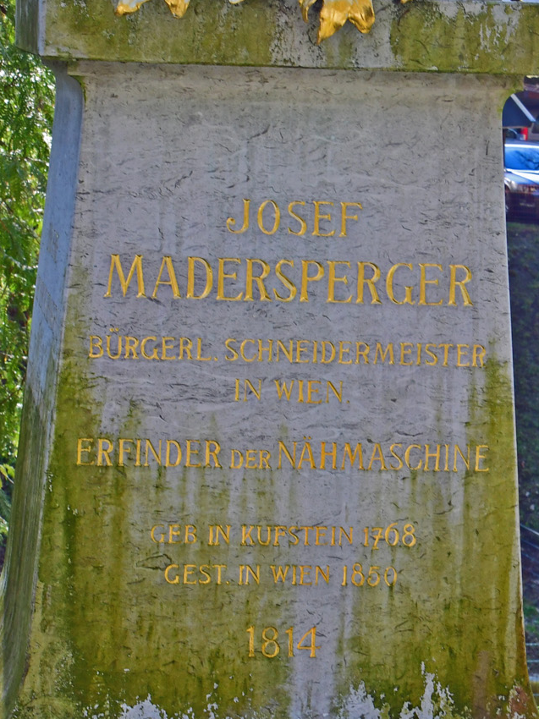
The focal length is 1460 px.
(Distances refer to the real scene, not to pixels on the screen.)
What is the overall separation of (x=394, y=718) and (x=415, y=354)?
3.20 feet

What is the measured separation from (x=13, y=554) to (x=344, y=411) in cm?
118

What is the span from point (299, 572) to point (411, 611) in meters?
0.32

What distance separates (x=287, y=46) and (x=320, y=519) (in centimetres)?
122

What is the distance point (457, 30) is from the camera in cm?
372

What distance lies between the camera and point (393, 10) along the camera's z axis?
3.72 meters

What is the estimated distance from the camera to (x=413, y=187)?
3839 mm

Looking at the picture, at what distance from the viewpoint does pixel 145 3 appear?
3.61 m

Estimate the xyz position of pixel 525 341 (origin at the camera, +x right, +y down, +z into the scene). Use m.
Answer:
(4.07, -0.29, 23.29)

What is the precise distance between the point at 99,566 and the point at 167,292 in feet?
2.40

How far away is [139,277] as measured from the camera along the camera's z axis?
12.3ft

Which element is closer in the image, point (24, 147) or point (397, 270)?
point (397, 270)

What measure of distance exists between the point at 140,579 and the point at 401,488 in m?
0.73

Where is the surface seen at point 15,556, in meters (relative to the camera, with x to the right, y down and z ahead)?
(-0.75, 0.58, 4.27)

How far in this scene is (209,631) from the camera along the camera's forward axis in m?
3.81

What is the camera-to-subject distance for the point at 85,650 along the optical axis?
3.76 metres

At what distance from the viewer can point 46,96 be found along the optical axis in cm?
749

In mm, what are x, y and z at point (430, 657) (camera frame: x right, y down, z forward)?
(431, 799, 3875)

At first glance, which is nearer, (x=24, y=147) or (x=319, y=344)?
(x=319, y=344)

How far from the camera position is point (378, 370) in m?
3.86
